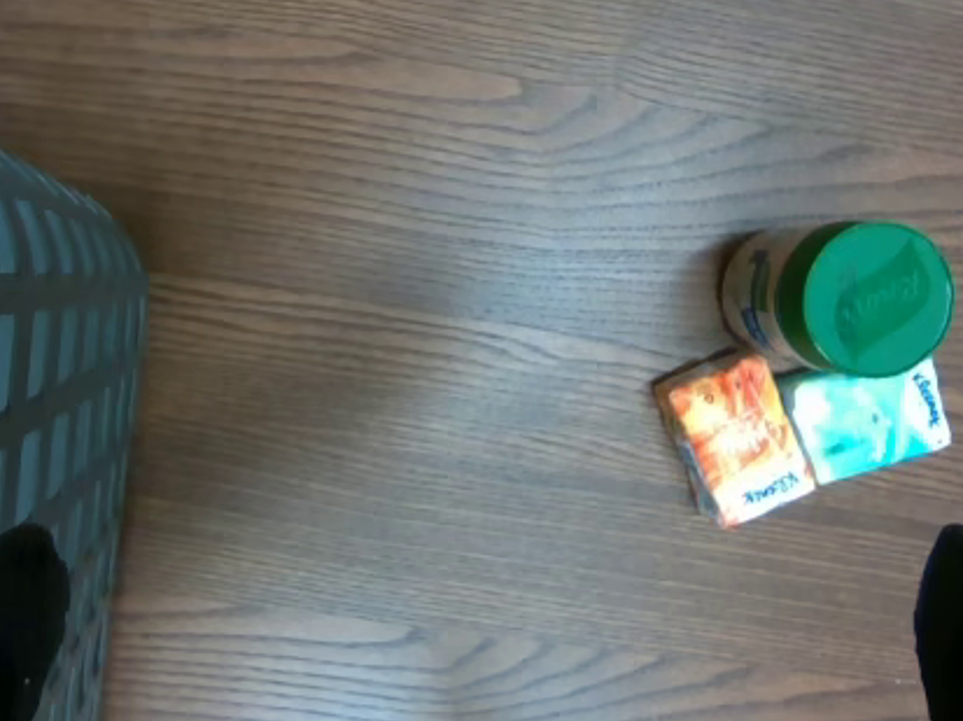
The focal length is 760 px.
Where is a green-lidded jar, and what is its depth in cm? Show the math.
Position in the image: (838, 290)
Edge pixels: (721, 299), (952, 299)
Span in pixels = 952 - 721 = 231 px
Real span ≈ 9.8 cm
Distance = focal length · real span / span in pixels = 760 · 9.8 / 231 = 32.2 cm
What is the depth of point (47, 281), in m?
0.22
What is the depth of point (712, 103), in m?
0.39
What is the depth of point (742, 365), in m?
0.37
